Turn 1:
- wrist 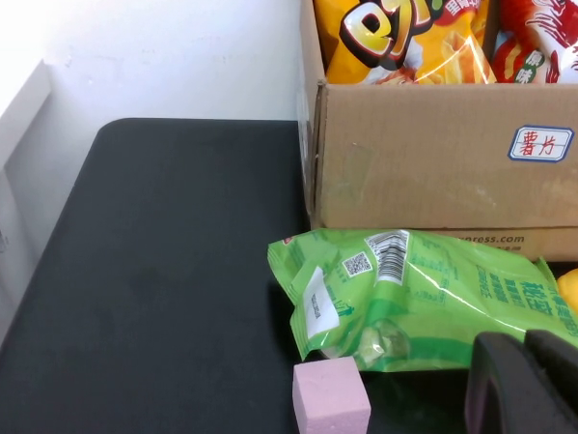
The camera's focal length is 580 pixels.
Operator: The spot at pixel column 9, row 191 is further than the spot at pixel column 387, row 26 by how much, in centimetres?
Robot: about 17.8 cm
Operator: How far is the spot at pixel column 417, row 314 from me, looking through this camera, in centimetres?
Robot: about 35.0 cm
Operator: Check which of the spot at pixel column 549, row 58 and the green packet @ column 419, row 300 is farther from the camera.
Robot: the spot at pixel column 549, row 58
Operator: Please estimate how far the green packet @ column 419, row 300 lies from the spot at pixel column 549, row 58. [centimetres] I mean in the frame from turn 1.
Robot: about 25.7 cm
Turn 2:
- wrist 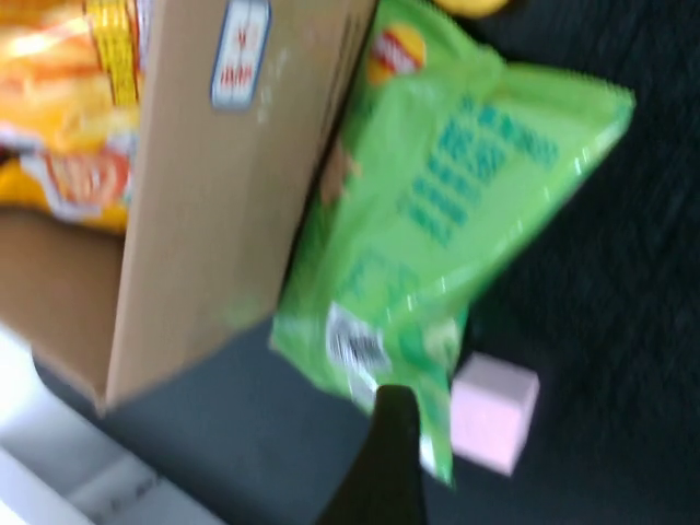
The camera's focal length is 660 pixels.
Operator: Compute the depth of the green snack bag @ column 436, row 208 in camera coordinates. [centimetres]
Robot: about 28.8 cm
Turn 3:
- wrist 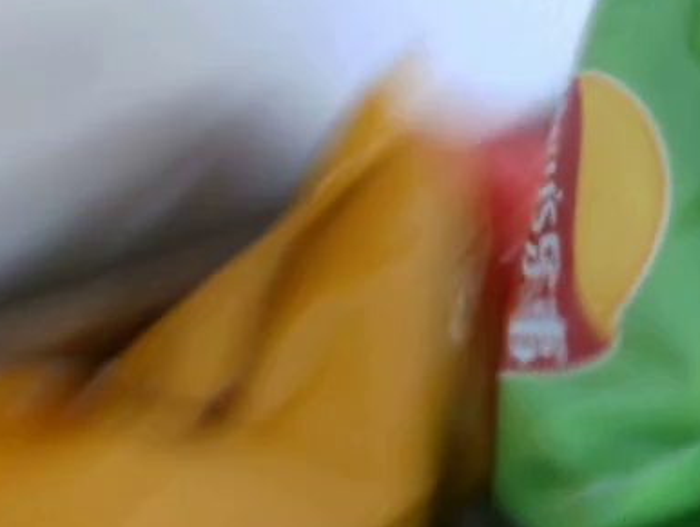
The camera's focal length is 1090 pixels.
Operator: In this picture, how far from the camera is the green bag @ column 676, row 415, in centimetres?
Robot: about 9.2 cm
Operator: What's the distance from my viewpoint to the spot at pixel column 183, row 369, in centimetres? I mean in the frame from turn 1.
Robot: about 37.7 cm
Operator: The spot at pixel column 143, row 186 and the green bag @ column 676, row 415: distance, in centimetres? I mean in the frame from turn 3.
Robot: about 14.0 cm
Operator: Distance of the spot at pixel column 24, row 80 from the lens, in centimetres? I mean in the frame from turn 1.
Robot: about 57.4 cm
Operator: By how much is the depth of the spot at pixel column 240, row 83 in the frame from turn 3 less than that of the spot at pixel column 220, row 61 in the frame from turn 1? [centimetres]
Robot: 38.6 cm
